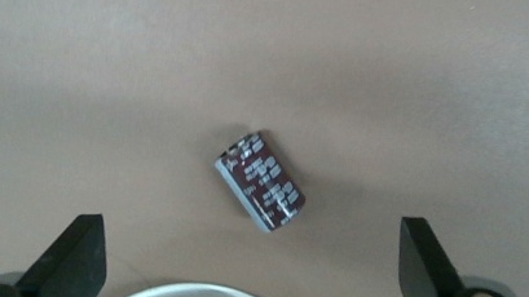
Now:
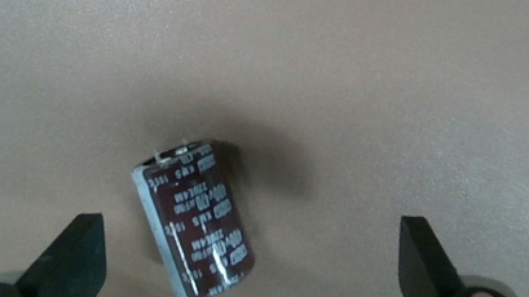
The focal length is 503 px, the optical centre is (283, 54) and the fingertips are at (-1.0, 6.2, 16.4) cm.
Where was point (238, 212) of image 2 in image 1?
[286, 170]
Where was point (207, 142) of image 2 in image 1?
[255, 133]
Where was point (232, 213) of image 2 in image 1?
[282, 172]
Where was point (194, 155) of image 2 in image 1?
[249, 143]
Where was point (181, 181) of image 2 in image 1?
[246, 160]
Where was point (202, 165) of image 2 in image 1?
[255, 148]
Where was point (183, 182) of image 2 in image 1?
[247, 161]
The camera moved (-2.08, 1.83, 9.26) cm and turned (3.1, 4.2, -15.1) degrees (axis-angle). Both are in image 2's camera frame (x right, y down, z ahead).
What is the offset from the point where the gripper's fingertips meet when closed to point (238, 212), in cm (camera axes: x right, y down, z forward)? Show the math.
Match in image 1: (286, 170)
Lens distortion: small
With the camera's turn undone = (286, 170) rotated by (-3.1, -4.2, 15.1) degrees = (215, 191)
Shift in x = 215 - 238 = -23 px
Pixels from centre = 215 - 283 = -68 px
Depth = (focal length × move right - pixels from centre × move ahead) / shift = (503 × (-2.08) - (-68) × 9.26) / (-23) = (-1046.24 - (-629.68)) / (-23) = -416.56 / (-23) = 18.1 cm
Right of the camera = (x - centre x) × depth / focal length = (238 - 283) × 18.1 / 503 = -1.6 cm
Down from the camera = (y - centre y) × depth / focal length = (212 - 54) × 18.1 / 503 = 5.7 cm
Offset = (right, down, depth) - fingertips = (-1.6, 5.7, 18.1) - (-1.0, 6.2, 16.4) = (-0.6, -0.5, 1.7) cm
Between the fingers? no
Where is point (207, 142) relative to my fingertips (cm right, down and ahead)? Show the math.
Match in image 1: (255, 133)
Lens distortion: small
With the camera's turn undone = (255, 133) rotated by (-3.1, -4.2, 15.1) degrees = (194, 146)
Shift in x = 194 - 207 = -13 px
Pixels from centre = 194 - 283 = -89 px
Depth = (focal length × move right - pixels from centre × move ahead) / shift = (503 × (-2.08) - (-89) × 9.26) / (-13) = (-1046.24 - (-824.14)) / (-13) = -222.1 / (-13) = 17.1 cm
Right of the camera = (x - centre x) × depth / focal length = (207 - 283) × 17.1 / 503 = -2.6 cm
Down from the camera = (y - centre y) × depth / focal length = (142 - 54) × 17.1 / 503 = 3.0 cm
Offset = (right, down, depth) - fingertips = (-2.6, 3.0, 17.1) - (-1.0, 6.2, 16.4) = (-1.6, -3.2, 0.7) cm
Between the fingers? no
